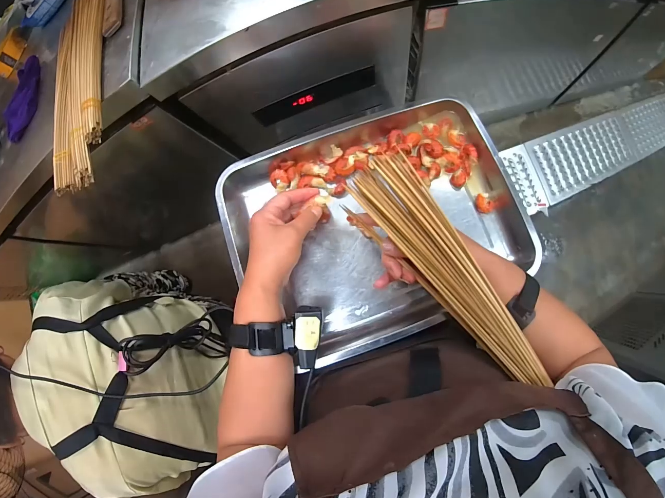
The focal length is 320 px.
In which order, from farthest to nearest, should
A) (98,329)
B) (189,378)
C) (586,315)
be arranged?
(586,315), (189,378), (98,329)

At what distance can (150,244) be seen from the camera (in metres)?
1.177

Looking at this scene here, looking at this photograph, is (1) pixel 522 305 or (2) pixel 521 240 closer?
(1) pixel 522 305

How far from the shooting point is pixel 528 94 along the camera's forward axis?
3.077 feet

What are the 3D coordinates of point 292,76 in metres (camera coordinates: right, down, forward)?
(-0.064, -0.261, 0.429)

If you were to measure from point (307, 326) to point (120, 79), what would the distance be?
37.5 centimetres

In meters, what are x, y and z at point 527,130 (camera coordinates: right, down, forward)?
(0.730, -0.430, 0.957)

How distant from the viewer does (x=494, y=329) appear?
0.917 feet

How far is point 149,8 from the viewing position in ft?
0.995

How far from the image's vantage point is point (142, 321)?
0.435m

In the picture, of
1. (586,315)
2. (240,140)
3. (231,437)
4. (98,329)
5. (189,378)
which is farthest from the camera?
(586,315)

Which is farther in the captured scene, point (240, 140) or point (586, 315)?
point (586, 315)

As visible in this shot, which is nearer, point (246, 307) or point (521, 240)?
point (246, 307)

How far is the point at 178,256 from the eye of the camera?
111.1 cm

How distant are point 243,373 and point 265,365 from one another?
25 mm

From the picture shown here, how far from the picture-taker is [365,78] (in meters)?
0.477

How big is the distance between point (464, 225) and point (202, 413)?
51.1cm

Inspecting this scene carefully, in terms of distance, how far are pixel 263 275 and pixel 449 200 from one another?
280mm

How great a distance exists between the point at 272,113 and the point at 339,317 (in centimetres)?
34.0

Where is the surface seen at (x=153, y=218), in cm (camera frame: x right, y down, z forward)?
(-71.3, -10.8, 110.7)

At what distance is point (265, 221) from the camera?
34.3cm

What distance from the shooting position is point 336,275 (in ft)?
1.397

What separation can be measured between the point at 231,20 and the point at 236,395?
410mm
